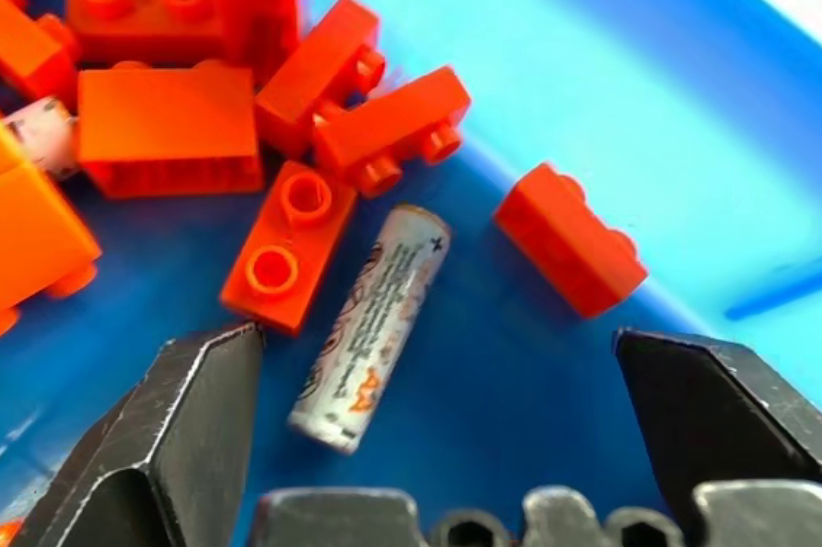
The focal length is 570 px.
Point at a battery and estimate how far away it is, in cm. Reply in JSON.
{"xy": [371, 328], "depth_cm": 11.0}
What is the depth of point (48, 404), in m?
0.11
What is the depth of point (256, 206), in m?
0.12
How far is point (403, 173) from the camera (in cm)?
12.8
